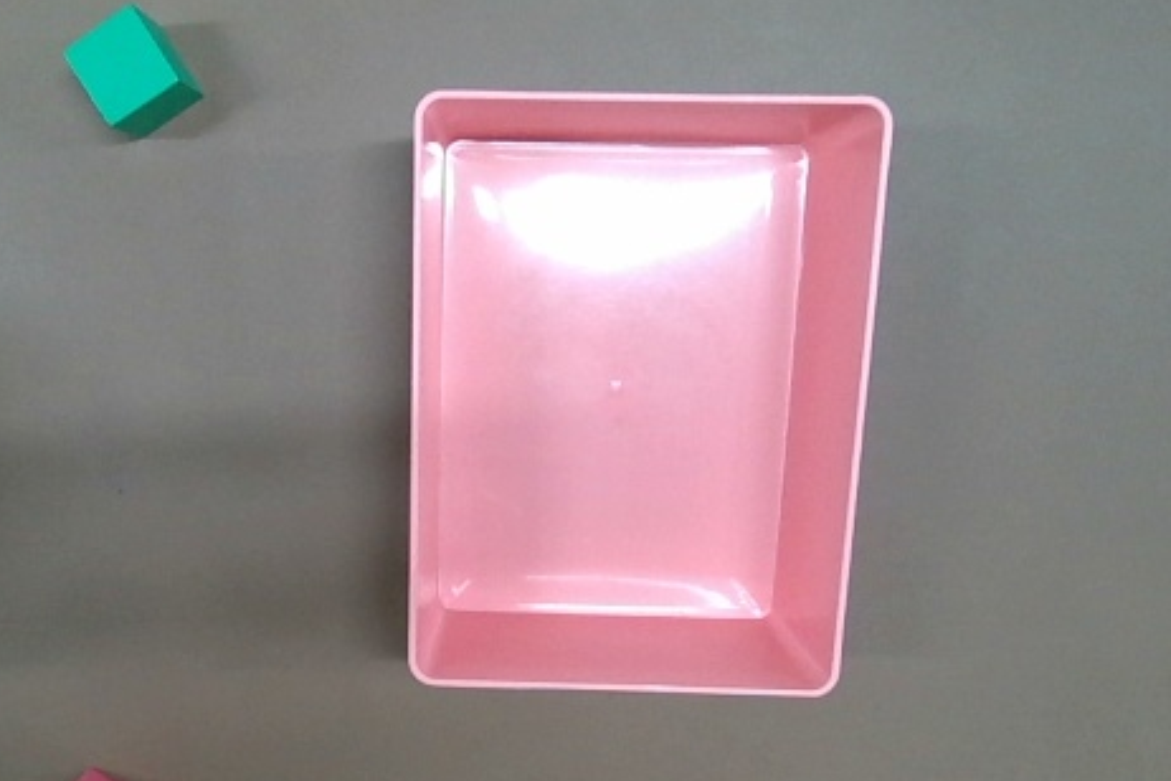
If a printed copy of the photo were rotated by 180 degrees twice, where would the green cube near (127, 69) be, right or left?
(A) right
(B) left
(B) left

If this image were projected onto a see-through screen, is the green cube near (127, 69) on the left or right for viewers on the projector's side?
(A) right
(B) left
(B) left

